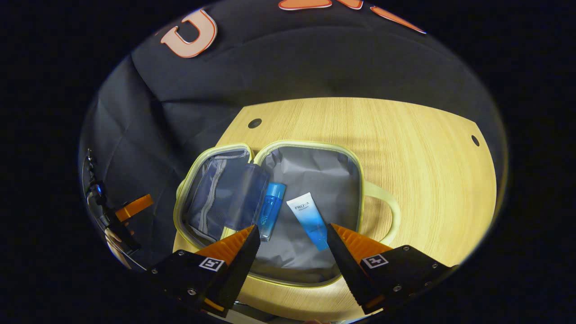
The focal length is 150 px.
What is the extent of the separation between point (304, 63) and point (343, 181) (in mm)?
365

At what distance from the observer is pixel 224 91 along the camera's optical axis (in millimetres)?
416

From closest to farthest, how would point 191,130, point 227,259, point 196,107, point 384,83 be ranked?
point 227,259 → point 384,83 → point 196,107 → point 191,130

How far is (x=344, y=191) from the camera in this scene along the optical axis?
271 mm

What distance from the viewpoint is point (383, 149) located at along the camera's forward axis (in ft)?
0.991

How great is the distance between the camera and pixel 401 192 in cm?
23.4

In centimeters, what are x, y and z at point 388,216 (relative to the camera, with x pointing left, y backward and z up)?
(-20.0, -22.1, -11.4)

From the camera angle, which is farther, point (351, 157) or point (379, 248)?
point (351, 157)

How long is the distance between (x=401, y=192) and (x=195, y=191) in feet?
1.736

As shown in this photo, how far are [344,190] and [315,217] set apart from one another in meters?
0.084

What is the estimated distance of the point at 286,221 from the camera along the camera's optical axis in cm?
28.3

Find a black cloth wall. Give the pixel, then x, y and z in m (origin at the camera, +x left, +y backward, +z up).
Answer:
[292,63], at (-0.012, -0.308, 0.328)

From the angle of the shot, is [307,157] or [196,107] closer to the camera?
[307,157]

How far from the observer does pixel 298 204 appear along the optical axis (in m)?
0.286

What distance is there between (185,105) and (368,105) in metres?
0.677

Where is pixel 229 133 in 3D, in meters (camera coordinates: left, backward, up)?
(0.242, -0.548, 0.153)

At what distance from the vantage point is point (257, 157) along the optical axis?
0.321 m

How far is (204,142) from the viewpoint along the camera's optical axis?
0.641 meters
